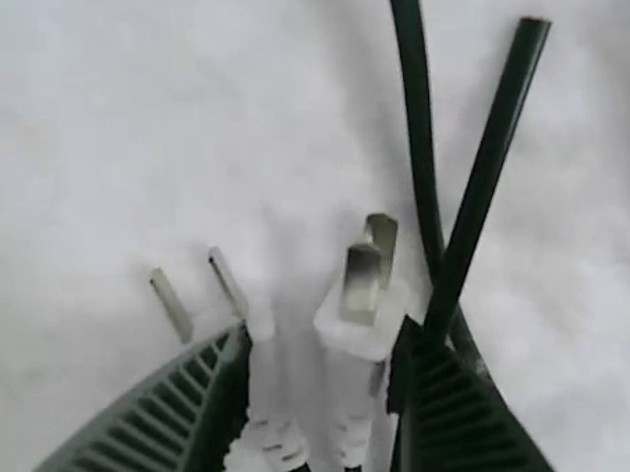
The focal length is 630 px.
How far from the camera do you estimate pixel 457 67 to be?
115 millimetres

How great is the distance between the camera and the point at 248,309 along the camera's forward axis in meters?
0.133

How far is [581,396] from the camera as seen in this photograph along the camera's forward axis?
0.458 ft

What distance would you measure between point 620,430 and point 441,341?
5.5cm

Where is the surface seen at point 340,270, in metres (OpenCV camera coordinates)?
(0.005, 0.007, 0.129)

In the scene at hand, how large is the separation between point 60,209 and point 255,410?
0.196ft

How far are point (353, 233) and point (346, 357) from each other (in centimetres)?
2.5

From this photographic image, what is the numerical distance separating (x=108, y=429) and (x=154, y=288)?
0.040 m

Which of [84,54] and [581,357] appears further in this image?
[581,357]

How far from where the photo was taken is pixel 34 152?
121 millimetres

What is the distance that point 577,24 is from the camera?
0.112 metres

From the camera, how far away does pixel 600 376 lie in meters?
0.138

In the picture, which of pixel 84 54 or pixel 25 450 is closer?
pixel 84 54

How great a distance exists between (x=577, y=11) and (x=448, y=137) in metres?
0.030

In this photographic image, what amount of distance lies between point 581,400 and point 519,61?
0.247 feet

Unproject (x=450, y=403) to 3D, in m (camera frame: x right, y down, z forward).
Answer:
(0.022, 0.027, 0.103)

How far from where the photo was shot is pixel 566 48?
113mm

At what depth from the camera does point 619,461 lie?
0.145 meters

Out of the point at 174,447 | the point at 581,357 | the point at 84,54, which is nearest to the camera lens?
the point at 174,447

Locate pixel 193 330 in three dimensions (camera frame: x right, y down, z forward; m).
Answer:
(-0.026, 0.021, 0.135)

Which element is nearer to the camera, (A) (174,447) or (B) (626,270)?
(A) (174,447)

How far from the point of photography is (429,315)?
127 mm

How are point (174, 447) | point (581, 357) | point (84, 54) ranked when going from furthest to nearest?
point (581, 357) → point (84, 54) → point (174, 447)
